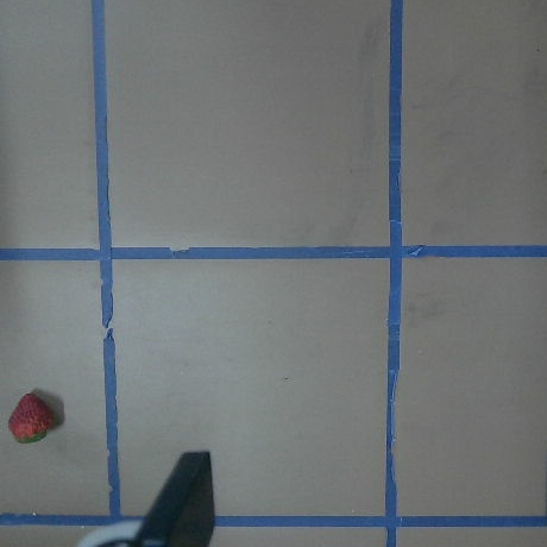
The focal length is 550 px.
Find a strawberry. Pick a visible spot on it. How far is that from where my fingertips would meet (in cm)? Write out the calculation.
Where the fingertips would meet: at (376, 462), depth ≈ 16.0 cm
Strawberry: at (30, 421), depth ≈ 45.1 cm
Forward = object depth − fingertip depth = 45.1 − 16.0 = 29.1 cm
Right of the fingertips ≈ -26.2 cm
Down from the fingertips ≈ 7.2 cm
Straight-line distance = √(forward² + right² + down²) = √(29.1² + (-26.2)² + 7.2²) = 39.8 cm
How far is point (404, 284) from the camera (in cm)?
46.3
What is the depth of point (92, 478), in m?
0.479
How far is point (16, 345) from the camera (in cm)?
46.9
